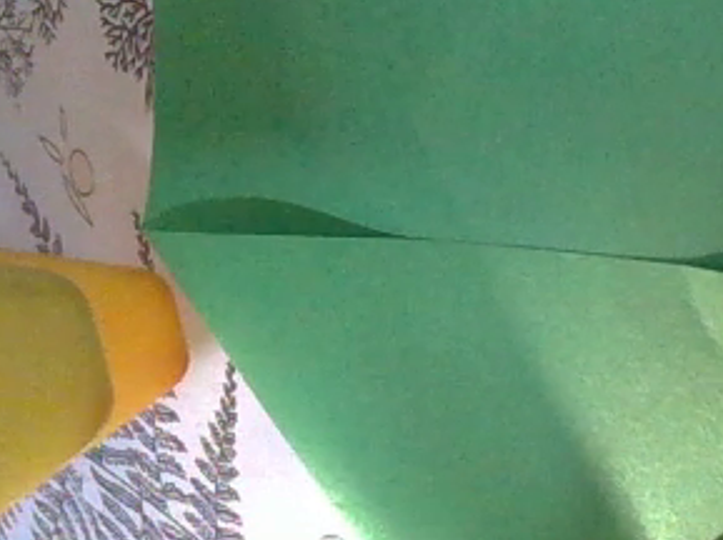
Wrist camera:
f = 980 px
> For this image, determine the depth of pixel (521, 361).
Maybe 9.6 cm.
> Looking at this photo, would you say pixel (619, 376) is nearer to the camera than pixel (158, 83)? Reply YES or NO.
YES
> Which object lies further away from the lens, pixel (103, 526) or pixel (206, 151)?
pixel (103, 526)
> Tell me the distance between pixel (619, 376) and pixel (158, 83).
About 7.9 cm.
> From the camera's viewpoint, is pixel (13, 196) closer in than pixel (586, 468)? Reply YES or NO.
NO
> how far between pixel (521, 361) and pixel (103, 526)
Around 11.0 cm.
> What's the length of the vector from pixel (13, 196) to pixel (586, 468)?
Roughly 12.4 cm in a straight line.
